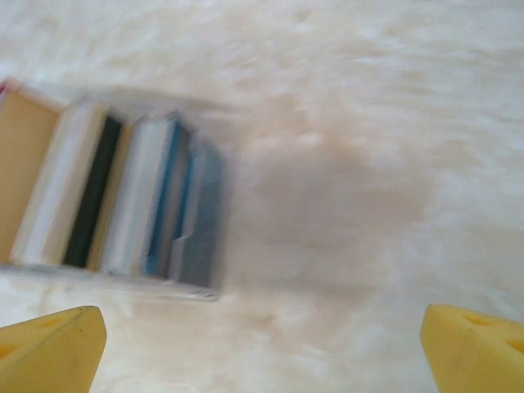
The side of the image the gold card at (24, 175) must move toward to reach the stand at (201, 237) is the right.
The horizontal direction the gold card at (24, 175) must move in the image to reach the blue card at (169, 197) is right.
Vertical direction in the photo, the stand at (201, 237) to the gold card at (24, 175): up.
